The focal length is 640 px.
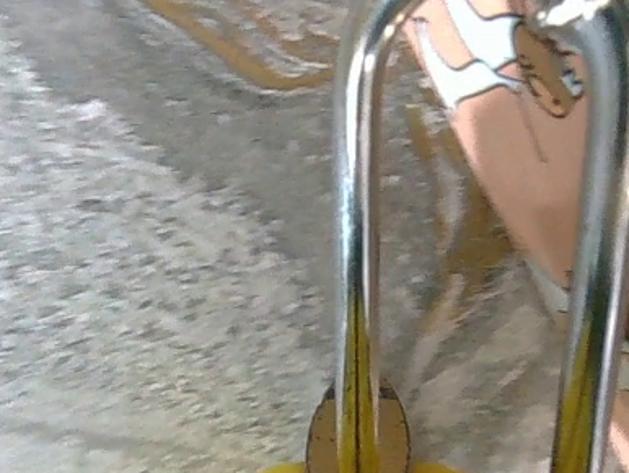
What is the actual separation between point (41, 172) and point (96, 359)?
0.03 m

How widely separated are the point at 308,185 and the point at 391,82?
0.02 metres

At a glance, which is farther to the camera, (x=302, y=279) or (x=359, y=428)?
(x=302, y=279)

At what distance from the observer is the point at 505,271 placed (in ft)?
0.33

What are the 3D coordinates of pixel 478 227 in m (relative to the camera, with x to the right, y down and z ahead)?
(0.026, -0.001, 0.099)

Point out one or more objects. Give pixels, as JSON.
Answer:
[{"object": "padlock", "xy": [351, 274]}]

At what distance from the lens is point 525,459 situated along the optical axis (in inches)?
4.04

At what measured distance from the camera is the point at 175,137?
0.09 meters

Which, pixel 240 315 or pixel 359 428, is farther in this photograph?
pixel 240 315

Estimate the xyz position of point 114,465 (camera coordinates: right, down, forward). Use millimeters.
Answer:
(-29, 33, 93)

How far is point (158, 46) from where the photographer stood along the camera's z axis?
0.09 m

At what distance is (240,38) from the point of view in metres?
0.09

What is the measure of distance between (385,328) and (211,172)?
0.04 metres

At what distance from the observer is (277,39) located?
0.09m

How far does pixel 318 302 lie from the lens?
0.315 feet

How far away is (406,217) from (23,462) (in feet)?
0.21

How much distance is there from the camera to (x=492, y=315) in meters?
0.10
